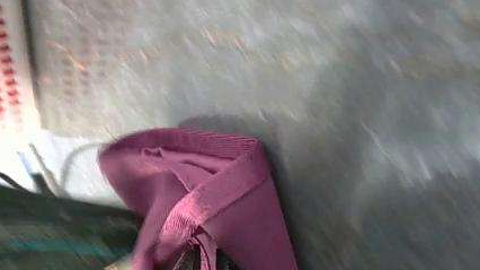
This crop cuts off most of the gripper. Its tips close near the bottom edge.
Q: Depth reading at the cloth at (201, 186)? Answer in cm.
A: 12
